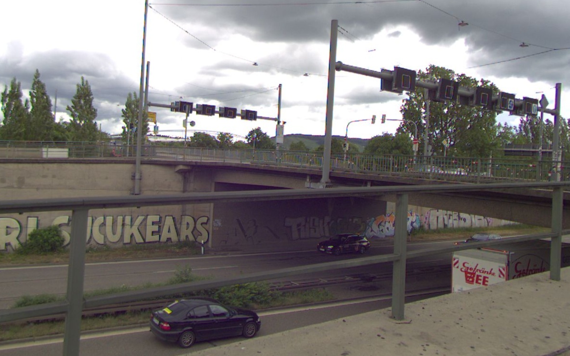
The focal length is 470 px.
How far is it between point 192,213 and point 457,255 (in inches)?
834

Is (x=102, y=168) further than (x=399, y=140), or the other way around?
(x=399, y=140)

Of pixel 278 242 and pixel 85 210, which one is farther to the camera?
pixel 278 242

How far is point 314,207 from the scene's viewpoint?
149ft

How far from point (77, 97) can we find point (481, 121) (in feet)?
222

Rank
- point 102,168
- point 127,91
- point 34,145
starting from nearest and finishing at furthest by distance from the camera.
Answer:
1. point 102,168
2. point 34,145
3. point 127,91

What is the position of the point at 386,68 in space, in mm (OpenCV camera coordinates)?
(5943, -6327, 28954)

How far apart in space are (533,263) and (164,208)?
2397 cm

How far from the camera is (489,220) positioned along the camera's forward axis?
68.4m

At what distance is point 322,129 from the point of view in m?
25.5

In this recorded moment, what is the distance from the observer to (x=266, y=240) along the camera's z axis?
4152cm

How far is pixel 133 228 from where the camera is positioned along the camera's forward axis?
113 ft

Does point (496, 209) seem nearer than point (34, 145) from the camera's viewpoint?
Yes

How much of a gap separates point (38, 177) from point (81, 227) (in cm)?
457

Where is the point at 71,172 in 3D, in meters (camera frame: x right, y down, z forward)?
(-14.95, -0.30, 31.29)

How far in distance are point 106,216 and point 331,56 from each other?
19383 millimetres

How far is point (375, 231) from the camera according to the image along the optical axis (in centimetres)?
5136

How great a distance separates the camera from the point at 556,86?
135 feet

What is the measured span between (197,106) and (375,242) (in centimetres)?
2584

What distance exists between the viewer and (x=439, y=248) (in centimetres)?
2285

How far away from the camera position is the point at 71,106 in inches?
1661

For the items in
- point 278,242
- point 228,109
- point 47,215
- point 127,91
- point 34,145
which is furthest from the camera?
point 228,109

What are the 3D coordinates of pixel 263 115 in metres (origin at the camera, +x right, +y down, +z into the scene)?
(-2.99, -8.10, 63.09)
